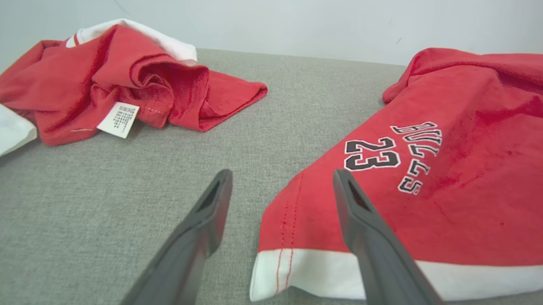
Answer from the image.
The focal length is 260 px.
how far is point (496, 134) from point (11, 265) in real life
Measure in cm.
30.9 centimetres.

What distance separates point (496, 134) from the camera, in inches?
7.1 inches.

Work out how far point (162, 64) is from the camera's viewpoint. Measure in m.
0.186 metres.

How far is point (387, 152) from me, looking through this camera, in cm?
15.0 centimetres.

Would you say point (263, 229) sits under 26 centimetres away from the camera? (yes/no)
Yes.

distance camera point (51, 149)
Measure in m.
0.178 metres.

